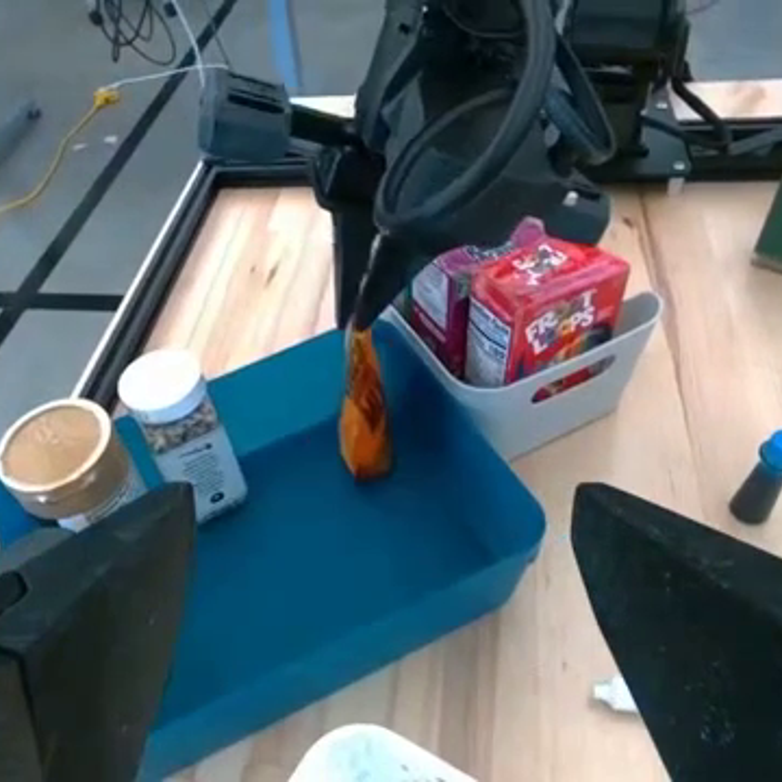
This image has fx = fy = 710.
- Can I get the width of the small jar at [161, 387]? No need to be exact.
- 4 centimeters.
